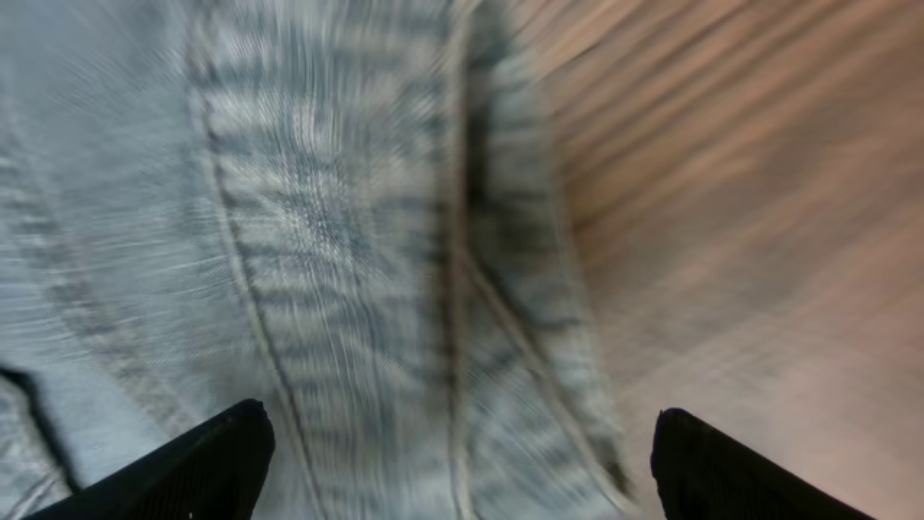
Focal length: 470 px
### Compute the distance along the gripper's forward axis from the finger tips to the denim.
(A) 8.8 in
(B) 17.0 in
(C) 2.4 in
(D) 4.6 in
(C)

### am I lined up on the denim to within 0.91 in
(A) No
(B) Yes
(A)

